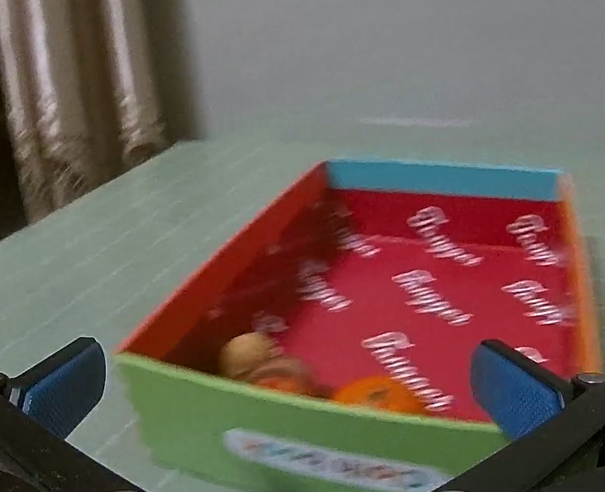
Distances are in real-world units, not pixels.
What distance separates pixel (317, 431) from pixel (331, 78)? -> 553 millimeters
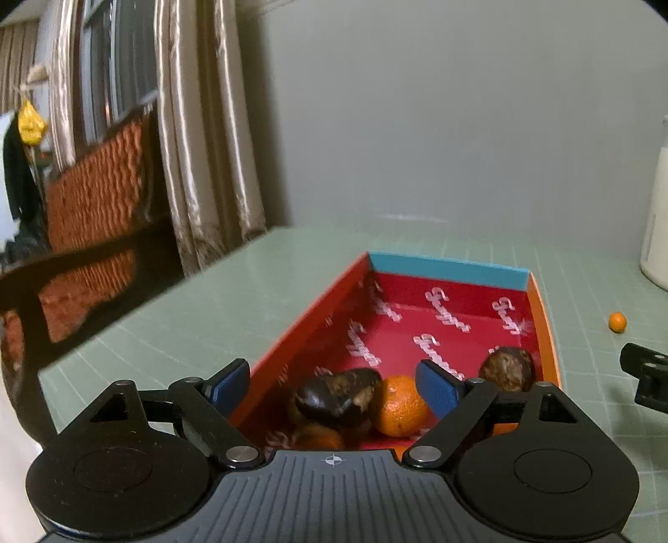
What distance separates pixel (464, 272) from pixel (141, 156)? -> 776 millimeters
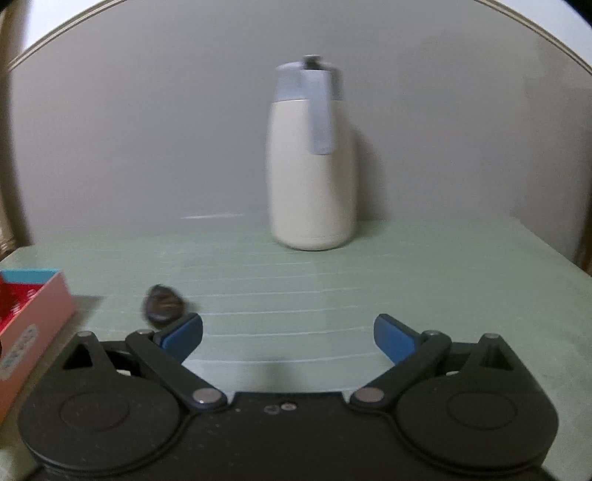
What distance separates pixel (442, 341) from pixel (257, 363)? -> 163 millimeters
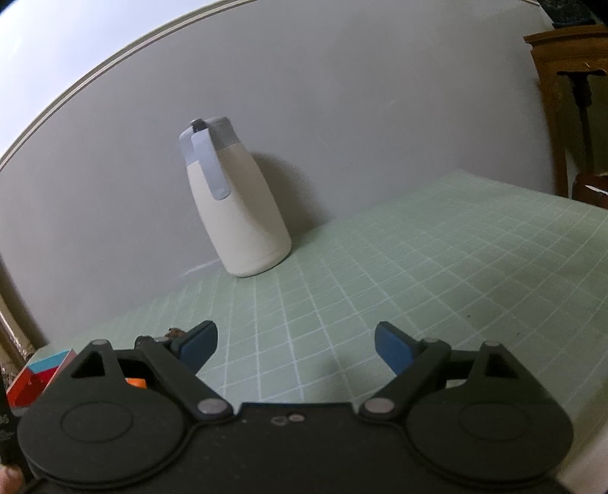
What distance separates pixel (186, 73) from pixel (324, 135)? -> 314 millimeters
